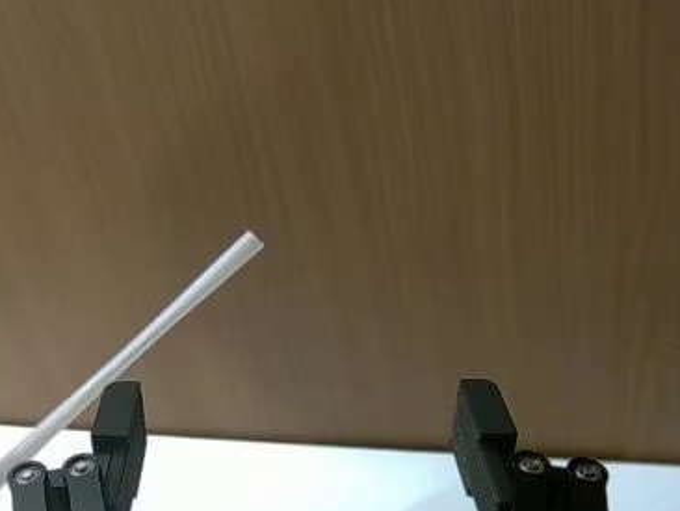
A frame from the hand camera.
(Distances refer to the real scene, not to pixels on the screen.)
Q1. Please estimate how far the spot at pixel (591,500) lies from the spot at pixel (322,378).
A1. Around 0.320 m, point to point.

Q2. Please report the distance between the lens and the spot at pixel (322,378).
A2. I'd estimate 0.466 m.

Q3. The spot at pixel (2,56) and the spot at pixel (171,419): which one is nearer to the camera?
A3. The spot at pixel (2,56) is in front.

